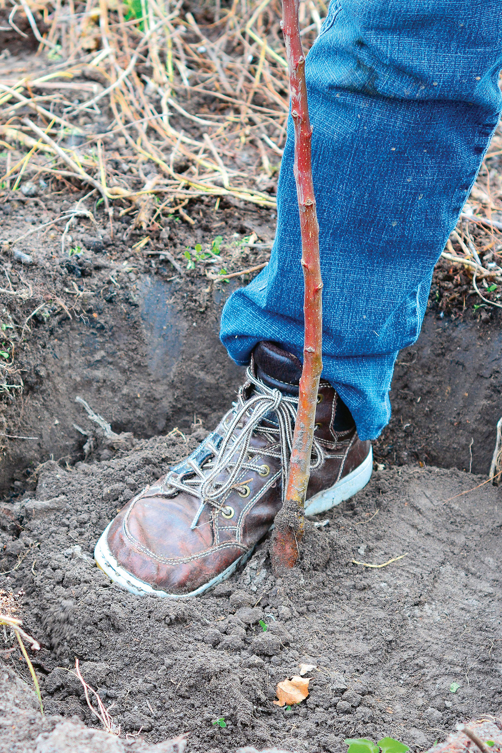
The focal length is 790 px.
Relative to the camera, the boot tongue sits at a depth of 74.4 centimeters.
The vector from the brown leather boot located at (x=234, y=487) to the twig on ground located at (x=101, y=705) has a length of 23.6 centimeters.
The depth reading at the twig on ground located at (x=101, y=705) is 56.3 centimeters.
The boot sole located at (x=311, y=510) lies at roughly 78.3 centimeters from the camera.
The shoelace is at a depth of 74.2 centimeters.
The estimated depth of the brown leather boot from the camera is 73.6 centimeters.
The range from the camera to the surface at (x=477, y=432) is 91.2 centimeters.
